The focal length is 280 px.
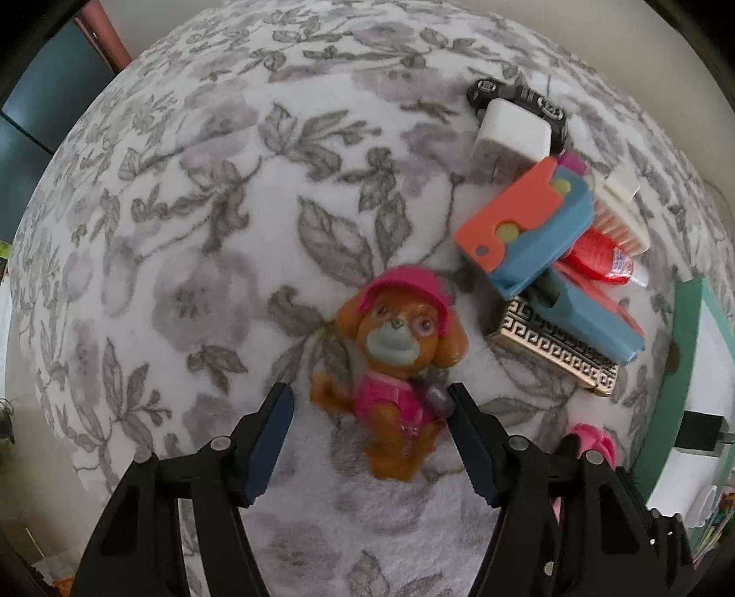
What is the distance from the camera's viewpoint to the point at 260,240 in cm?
13.3

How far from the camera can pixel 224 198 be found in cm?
13.8

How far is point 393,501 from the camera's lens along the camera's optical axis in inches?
4.44

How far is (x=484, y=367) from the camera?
12.1 cm

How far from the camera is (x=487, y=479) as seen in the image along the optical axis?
0.218 ft

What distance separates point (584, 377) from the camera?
0.10 meters

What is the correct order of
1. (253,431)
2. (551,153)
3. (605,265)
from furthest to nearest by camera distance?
(551,153)
(605,265)
(253,431)

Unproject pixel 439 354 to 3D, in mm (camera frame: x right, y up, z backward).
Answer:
(26, -14, -99)

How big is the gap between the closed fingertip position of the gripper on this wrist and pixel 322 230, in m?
0.08

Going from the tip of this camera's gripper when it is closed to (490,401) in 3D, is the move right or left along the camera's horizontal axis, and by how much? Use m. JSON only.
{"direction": "right", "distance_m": 0.058}

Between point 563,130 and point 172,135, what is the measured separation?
11.06 inches

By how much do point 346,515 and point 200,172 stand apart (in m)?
0.22

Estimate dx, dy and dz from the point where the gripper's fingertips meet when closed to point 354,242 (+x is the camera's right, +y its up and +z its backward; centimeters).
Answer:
(-0.5, 7.0, 0.0)

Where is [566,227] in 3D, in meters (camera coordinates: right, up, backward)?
(0.083, 0.037, -0.091)

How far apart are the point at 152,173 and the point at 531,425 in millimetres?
292

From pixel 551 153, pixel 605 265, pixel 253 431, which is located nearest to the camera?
pixel 253 431

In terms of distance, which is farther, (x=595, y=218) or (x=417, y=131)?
(x=417, y=131)

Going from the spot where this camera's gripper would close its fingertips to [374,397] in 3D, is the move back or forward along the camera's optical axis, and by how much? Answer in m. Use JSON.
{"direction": "back", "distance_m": 0.037}

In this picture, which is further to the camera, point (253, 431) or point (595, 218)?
point (595, 218)

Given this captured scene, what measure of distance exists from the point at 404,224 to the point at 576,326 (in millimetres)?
92

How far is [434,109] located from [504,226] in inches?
4.12

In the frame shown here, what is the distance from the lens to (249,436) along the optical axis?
7.9 centimetres

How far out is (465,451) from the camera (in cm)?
8.7

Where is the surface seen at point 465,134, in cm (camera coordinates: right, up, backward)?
(6.1, 11.1, -13.9)

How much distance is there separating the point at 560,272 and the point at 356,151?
121 millimetres

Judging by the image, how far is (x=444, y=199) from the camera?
0.13 meters

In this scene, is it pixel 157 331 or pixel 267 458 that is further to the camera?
pixel 157 331
